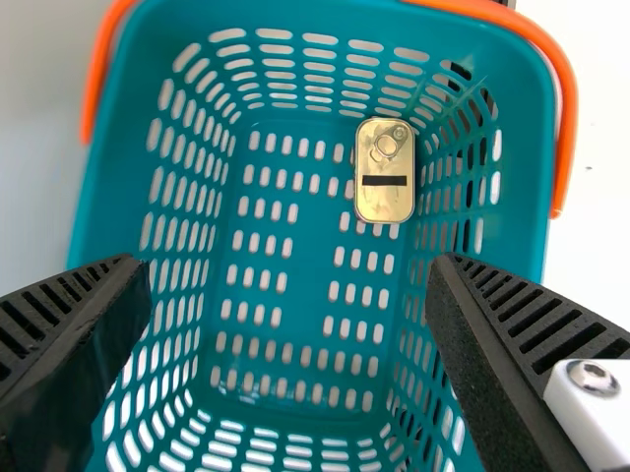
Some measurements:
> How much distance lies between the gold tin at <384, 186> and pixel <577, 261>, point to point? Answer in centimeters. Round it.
~16 cm
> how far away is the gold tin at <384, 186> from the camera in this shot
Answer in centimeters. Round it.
Around 35 cm.
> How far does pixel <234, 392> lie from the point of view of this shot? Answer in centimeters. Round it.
It's roughly 36 cm from the lens.
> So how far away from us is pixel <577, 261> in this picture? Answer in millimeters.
I'd say 271 mm.
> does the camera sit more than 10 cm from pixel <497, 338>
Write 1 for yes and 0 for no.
0
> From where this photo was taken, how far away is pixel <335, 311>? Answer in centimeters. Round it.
Its depth is about 36 cm.
